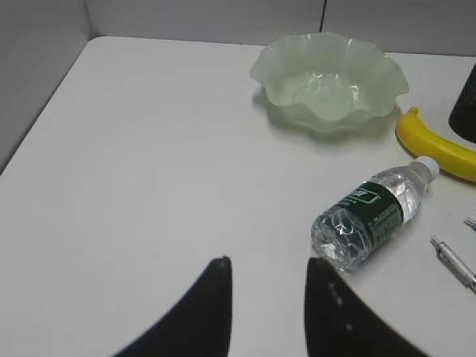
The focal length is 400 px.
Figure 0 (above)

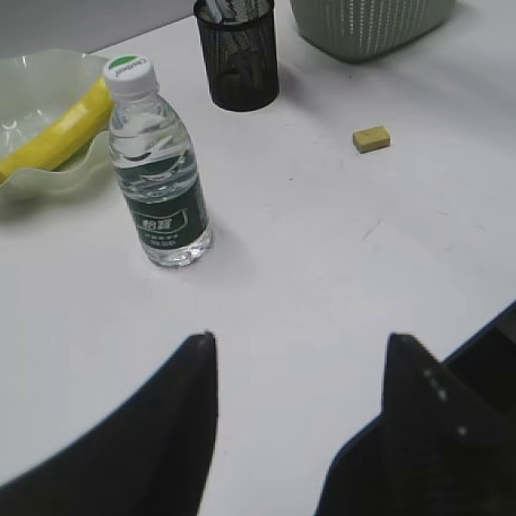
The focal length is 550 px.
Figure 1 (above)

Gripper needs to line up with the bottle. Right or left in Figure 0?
Right
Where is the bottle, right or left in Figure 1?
Left
